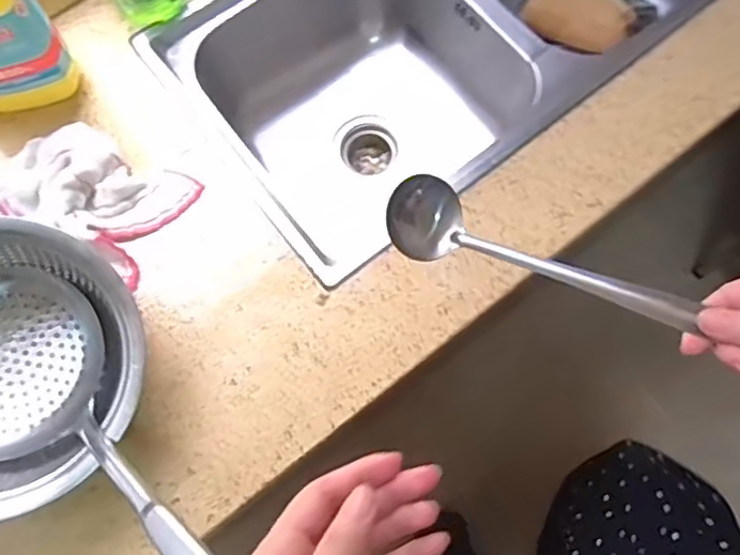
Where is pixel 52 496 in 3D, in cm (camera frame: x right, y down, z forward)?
(-26.8, 18.5, 54.8)

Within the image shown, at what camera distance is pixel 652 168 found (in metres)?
0.662

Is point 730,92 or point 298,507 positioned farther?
point 730,92

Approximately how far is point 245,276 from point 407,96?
42.5 centimetres

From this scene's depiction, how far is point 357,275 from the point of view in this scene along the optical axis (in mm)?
644

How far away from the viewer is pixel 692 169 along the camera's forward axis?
1.712 meters

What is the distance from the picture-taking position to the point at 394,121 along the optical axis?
0.941m

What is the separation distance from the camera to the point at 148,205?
2.203ft

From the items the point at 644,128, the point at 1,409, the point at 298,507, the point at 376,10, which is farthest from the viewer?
the point at 376,10

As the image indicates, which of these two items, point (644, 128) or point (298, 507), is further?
point (644, 128)

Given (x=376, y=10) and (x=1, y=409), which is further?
(x=376, y=10)

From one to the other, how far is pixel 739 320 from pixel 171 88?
63.5 cm

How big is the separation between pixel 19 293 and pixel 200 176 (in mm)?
208

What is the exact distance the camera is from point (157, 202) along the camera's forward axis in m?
0.673

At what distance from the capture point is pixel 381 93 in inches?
36.49

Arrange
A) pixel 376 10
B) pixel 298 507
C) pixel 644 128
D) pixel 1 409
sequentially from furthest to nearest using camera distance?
pixel 376 10 → pixel 644 128 → pixel 1 409 → pixel 298 507

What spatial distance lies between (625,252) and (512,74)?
1295 millimetres

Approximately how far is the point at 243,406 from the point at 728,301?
42.6cm

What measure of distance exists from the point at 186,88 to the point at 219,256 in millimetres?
223

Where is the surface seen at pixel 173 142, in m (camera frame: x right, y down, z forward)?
(-0.220, -0.153, 0.711)

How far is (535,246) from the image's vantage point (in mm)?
642

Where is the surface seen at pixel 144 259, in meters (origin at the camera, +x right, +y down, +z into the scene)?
(-0.233, -0.020, 0.662)

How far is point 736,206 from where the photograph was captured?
1.693 meters
